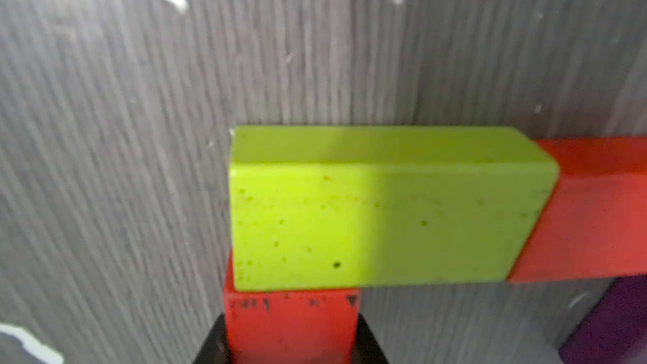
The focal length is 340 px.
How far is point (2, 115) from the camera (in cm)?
6.2
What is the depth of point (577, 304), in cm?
10.2
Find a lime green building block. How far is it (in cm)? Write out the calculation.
Location: (360, 207)
Edge pixels: (231, 208), (542, 208)
Size in pixels = 542 - 231 = 311 px
Actual size: about 5.6 cm
Distance = focal length * actual size / size in pixels = 340 * 5.6 / 311 = 6.1 cm
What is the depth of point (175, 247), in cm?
8.0
